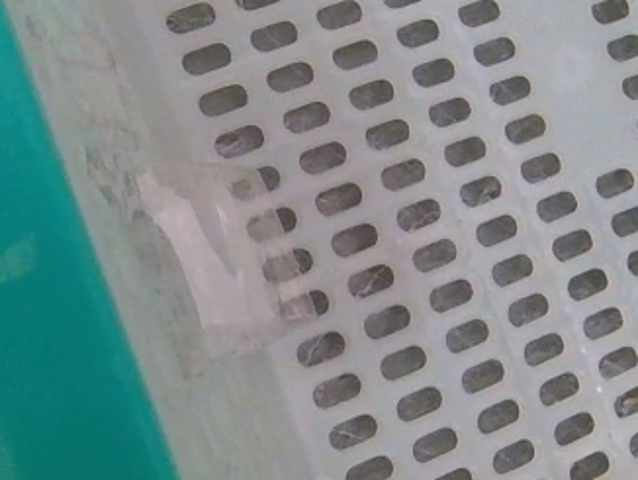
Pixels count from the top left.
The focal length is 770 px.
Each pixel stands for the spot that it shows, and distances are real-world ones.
How far is point column 198, row 251 from point column 265, row 437? -> 4.1 cm
How far does point column 278, row 312 lie from the point of view of this shot? -> The camera is 16.1 cm from point column 278, row 312.
Where along the depth axis is point column 192, row 288, counting from the camera? -> About 15.6 cm.
What is the Euclidean distance between point column 366, row 336 and point column 478, row 388? -> It comes to 2.8 cm.
Estimate the distance from the camera to point column 265, row 437. -> Close to 15.6 cm.
Give me the depth of point column 269, row 140. -> Depth: 16.6 cm.
